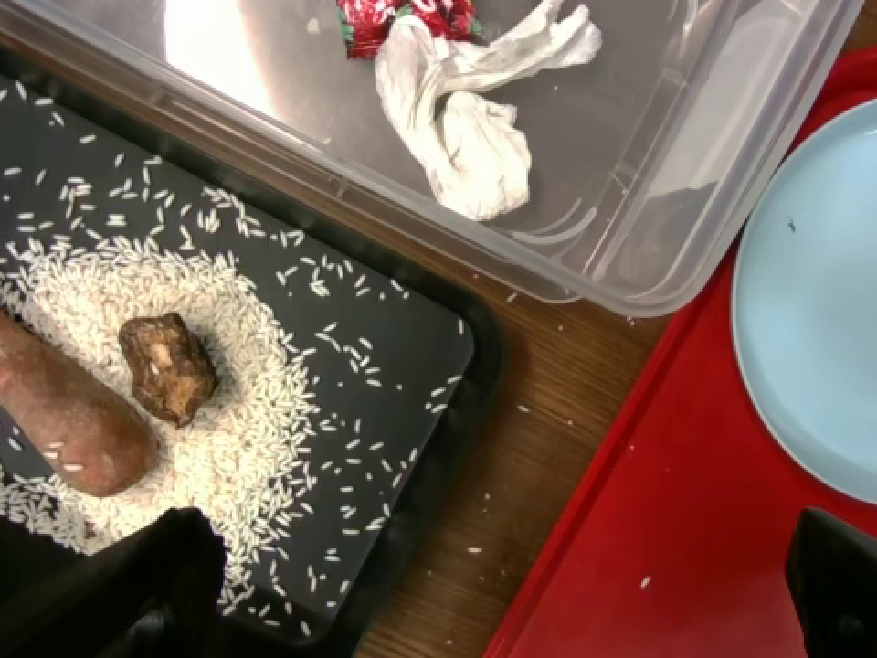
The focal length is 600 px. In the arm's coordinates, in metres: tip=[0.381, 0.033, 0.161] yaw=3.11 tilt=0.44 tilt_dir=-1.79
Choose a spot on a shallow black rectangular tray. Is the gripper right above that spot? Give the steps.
Shallow black rectangular tray: at (450, 339)
Where the gripper would land: (469, 399)
Error right in the picture ≈ -0.009 m
Error up in the picture ≈ 0.027 m
Picture right, in the arm's axes = (cos(yaw), sin(yaw)) = (cos(3.11), sin(3.11)) = (-1.000, 0.032)
Picture up, in the arm's axes = (-sin(yaw), cos(yaw)) = (-0.032, -1.000)
Move = error right × picture right + error up × picture up = -0.009 × (-1.000, 0.032) + 0.027 × (-0.032, -1.000) = (0.008, -0.027) m
Target = tip + move = (0.381, 0.033) + (0.008, -0.027) = (0.389, 0.006) m
Distance to move = √(0.008² + (-0.027)²) = 0.028 m
Lined up (within 0.02 m)? 0.028 ≥ 0.02, so no
